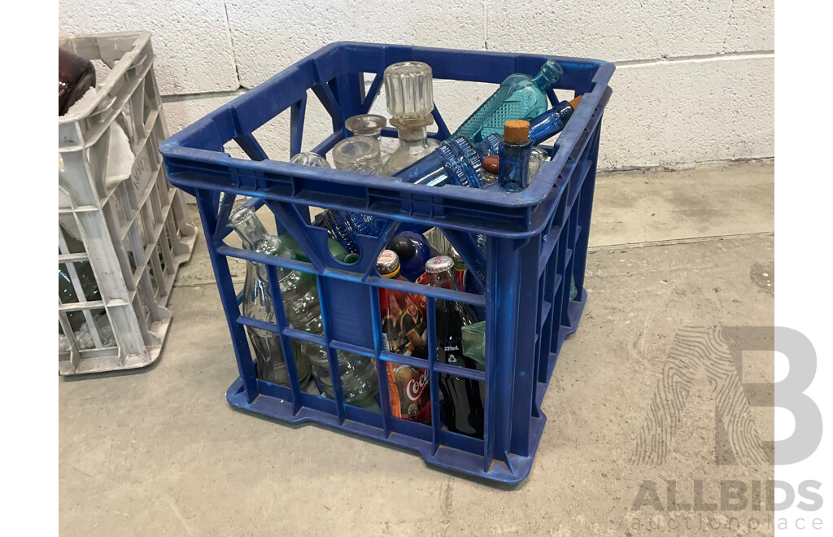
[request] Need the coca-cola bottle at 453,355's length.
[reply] Roughly 17.6 centimetres.
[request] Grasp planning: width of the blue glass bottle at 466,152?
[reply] Roughly 5.2 centimetres.
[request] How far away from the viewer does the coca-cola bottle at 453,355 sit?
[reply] Roughly 83.3 centimetres.
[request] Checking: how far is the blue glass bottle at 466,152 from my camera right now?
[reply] Roughly 80.7 centimetres.
